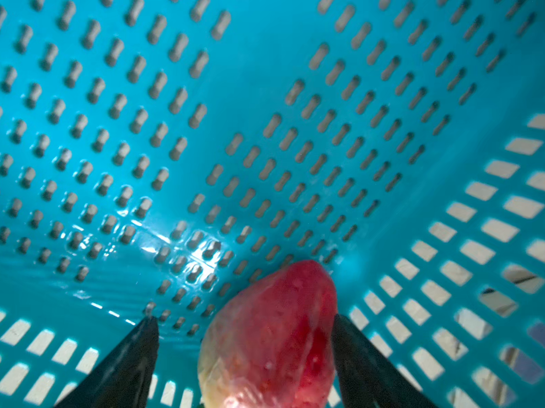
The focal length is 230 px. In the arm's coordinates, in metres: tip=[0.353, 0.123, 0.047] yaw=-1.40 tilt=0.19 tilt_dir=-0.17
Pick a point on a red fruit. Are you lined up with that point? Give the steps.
Red fruit: pixel (265, 357)
Spot straight below the gripper: (237, 270)
Gap right in the image ≈ 0.010 m
Gap up in the image ≈ -0.017 m
Image right, in the arm's axes = (cos(yaw), sin(yaw)) = (cos(-1.40), sin(-1.40)) = (0.170, -0.985)
Image up, in the arm's axes = (-sin(yaw), cos(yaw)) = (0.985, 0.170)
Move = gap right · image right + gap up · image up = 0.010 · (0.170, -0.985) + (-0.017) · (0.985, 0.170) = (-0.015, -0.013) m
Target = tip + move = (0.353, 0.123) + (-0.015, -0.013) = (0.338, 0.110) m
Distance to move = √((-0.015)² + (-0.013)²) = 0.01985 m
Lined up (within 0.02 m)? 0.01985 < 0.02, so yes
